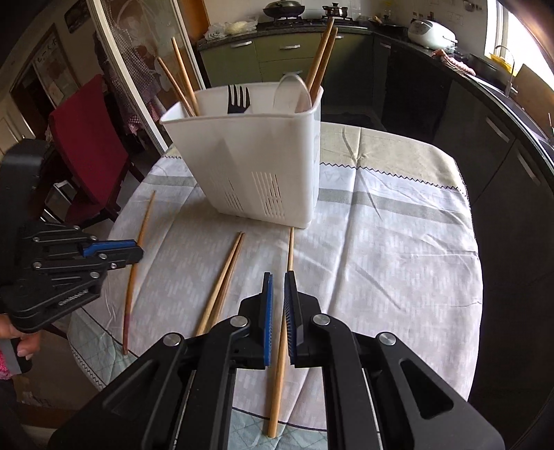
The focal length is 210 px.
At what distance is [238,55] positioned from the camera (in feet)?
3.750

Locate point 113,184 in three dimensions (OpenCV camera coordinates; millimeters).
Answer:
(-873, -239, 891)

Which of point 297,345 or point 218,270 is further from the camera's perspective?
point 218,270

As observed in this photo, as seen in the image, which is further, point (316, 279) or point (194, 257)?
point (194, 257)

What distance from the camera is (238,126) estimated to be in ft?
0.476

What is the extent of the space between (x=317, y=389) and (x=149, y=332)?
0.212 m

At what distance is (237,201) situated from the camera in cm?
24.7

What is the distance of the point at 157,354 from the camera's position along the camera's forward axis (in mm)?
57

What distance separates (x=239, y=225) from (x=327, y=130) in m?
0.243

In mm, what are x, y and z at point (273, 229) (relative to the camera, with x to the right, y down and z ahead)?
(-2, 1, 268)

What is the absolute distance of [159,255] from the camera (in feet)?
0.898

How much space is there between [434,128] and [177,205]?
3.705 ft

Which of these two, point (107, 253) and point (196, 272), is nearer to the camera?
point (107, 253)

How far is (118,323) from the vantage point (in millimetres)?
225

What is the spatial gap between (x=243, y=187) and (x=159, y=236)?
0.555ft

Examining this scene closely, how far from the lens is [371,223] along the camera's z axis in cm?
25.1

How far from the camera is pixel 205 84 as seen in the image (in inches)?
52.31
